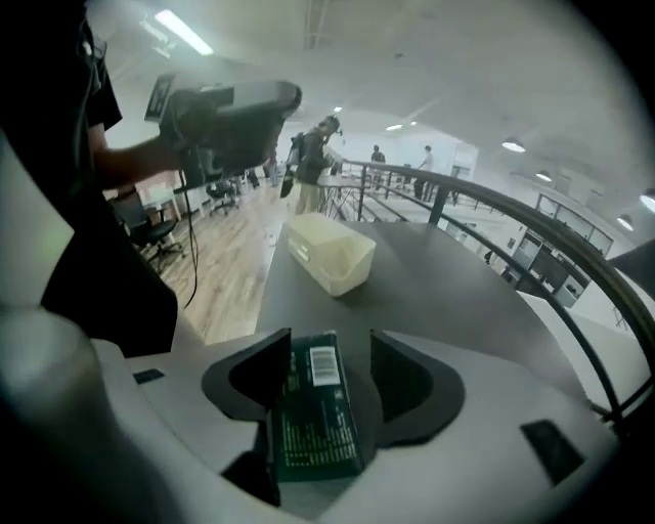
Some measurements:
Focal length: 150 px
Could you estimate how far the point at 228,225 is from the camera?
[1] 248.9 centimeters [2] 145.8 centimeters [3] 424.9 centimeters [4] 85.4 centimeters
[1]
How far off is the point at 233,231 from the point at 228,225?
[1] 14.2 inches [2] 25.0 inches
[1]
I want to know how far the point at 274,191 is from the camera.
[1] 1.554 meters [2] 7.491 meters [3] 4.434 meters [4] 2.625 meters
[3]
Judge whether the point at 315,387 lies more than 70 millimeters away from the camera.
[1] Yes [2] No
[1]
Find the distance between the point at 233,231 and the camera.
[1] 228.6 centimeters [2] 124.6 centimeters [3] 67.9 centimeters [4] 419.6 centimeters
[1]
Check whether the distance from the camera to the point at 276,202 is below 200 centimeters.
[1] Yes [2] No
[2]
